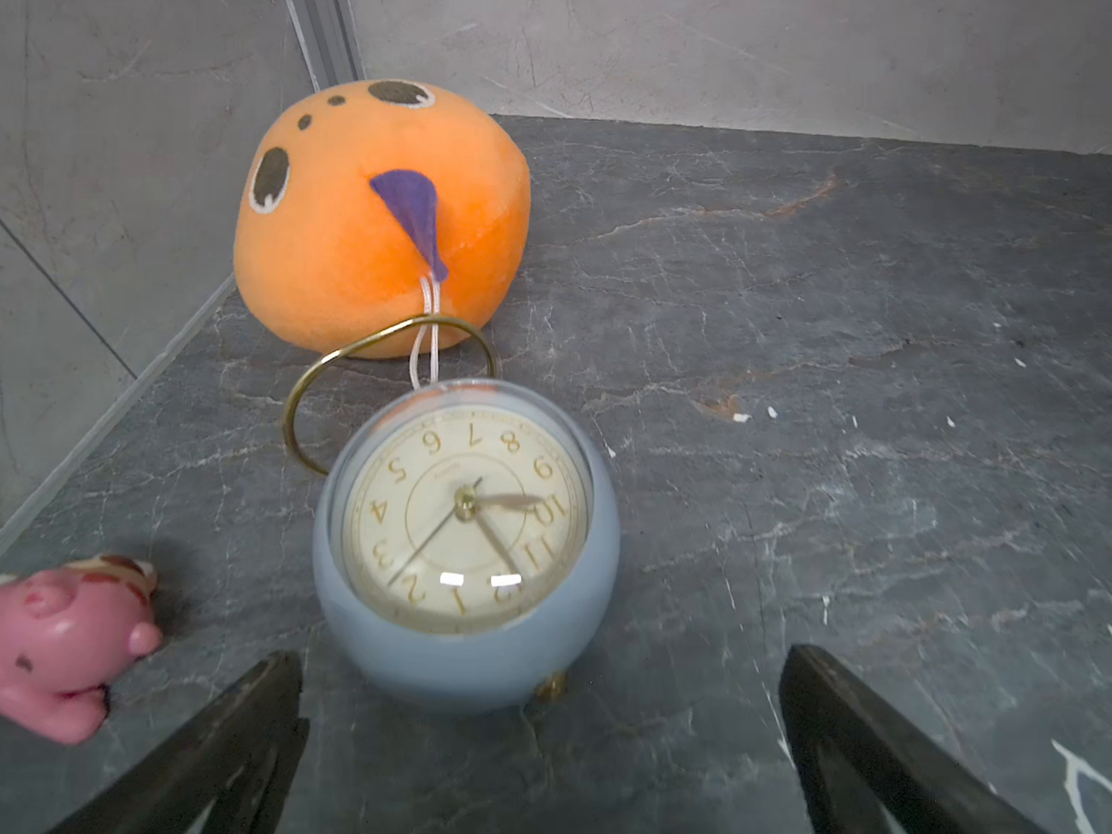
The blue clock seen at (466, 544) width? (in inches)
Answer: 3.1 inches
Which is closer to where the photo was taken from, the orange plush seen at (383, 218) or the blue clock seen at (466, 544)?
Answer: The blue clock
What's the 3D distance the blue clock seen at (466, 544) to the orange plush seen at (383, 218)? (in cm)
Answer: 10.2 centimeters
